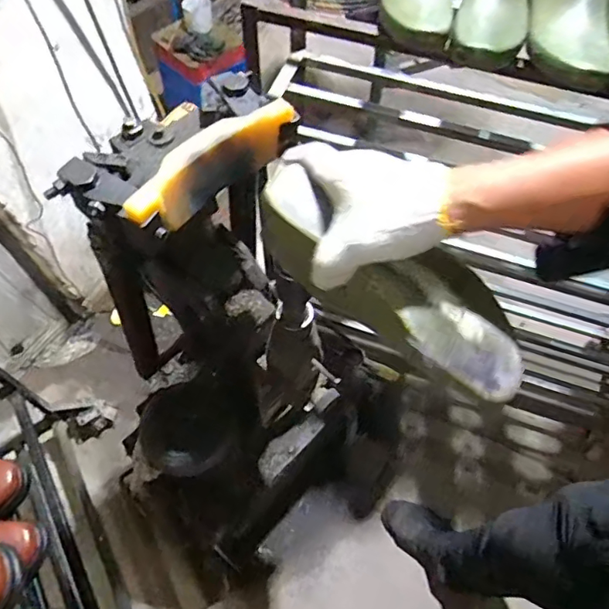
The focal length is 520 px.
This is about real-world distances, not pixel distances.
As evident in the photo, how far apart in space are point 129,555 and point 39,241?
31.80 inches

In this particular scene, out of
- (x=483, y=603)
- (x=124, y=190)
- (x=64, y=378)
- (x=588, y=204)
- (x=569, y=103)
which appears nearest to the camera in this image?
(x=588, y=204)

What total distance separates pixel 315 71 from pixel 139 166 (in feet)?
2.098

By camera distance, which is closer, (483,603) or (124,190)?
(124,190)

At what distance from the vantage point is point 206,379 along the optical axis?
107.7 centimetres

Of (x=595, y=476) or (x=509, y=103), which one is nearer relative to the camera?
(x=509, y=103)

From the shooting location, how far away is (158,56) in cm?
185.0

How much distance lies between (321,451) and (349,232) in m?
1.058

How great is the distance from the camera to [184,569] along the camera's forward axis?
4.061ft

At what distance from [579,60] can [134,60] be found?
3.442 feet

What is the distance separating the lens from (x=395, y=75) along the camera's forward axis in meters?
1.007

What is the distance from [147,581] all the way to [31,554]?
63.1 centimetres

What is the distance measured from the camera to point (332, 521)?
4.360 ft

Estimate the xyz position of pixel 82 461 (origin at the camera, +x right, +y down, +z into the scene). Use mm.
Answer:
(-588, 414, 1370)

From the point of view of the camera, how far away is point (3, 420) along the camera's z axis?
56.21 inches

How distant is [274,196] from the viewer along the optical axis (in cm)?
43.2

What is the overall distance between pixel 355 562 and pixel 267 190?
1.155 meters

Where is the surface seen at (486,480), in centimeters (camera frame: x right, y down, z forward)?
(48.7, 47.0, 138.3)

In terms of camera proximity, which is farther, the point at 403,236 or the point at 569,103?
the point at 569,103

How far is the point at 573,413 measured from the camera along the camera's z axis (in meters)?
1.503

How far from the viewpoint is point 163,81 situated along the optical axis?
6.291 feet

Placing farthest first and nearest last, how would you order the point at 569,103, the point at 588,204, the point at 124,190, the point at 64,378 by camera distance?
the point at 64,378
the point at 569,103
the point at 124,190
the point at 588,204

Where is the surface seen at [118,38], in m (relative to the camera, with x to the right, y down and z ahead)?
(-0.437, -0.626, 1.216)
